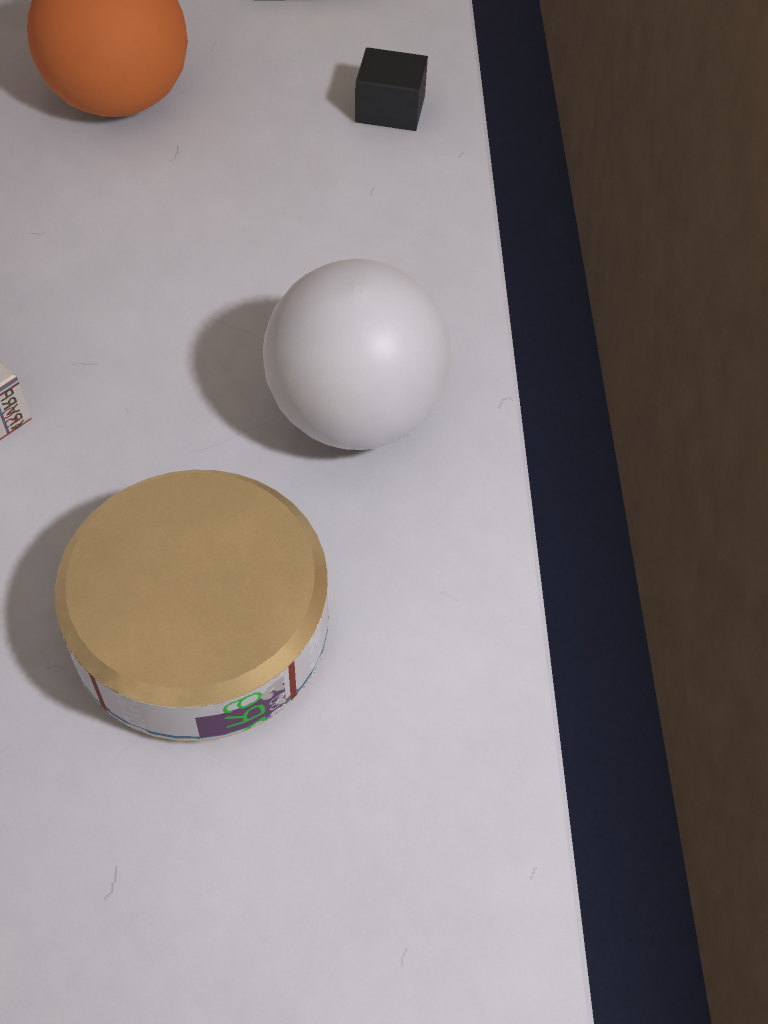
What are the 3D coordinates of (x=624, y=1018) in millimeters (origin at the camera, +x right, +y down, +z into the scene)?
(222, 468, 1120)

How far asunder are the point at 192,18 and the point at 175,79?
2.93 inches

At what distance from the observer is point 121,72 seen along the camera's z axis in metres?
0.50

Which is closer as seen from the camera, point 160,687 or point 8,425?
point 160,687

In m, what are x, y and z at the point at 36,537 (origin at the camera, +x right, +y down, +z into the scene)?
(-0.121, 0.009, 0.423)

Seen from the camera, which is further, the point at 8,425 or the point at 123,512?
the point at 8,425

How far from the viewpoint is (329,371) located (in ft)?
1.31

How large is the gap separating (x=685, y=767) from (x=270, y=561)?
0.91 meters

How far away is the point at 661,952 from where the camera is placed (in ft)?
3.78

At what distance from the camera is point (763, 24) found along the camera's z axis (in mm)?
957

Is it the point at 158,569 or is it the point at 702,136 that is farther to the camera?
the point at 702,136

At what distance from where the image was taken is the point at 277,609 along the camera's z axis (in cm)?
37.1

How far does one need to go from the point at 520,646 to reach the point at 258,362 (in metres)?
0.15

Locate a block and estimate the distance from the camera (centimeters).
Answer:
[390,89], 52.7 centimeters

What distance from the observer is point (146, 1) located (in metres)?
0.50

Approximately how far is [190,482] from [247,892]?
130 mm

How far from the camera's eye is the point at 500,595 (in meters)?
0.42

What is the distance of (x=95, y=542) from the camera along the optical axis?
382mm
